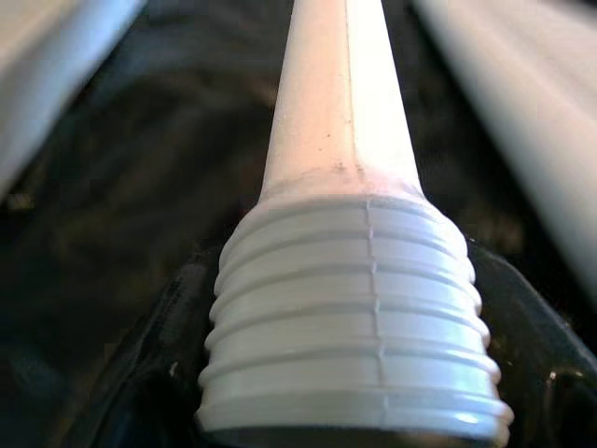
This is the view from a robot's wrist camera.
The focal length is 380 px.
Q1. In three-dimensional space, how far apart are pixel (63,87) and pixel (499,93) (cm)?
A1. About 19.2 centimetres.

Q2. Tell me the distance from the viewpoint to pixel (63,87). Give it in cm.
A2. About 17.6 centimetres.

Q3. Camera distance of pixel (498,284) (cm)?
A3. About 6.7 centimetres.

Q4. Report the depth value at pixel (185,301). Give it in cm.
A4. About 6.7 centimetres.

Q5. Can you estimate how far pixel (498,284) is from pixel (134,174) (cm)?
A5. About 11.3 centimetres.

Q6. depth of pixel (134,174)
Give it in cm.
A6. About 12.8 centimetres.

Q7. Determine the additional camera distance of pixel (499,93) over pixel (319,63). Give it in cm.
A7. About 5.3 centimetres.

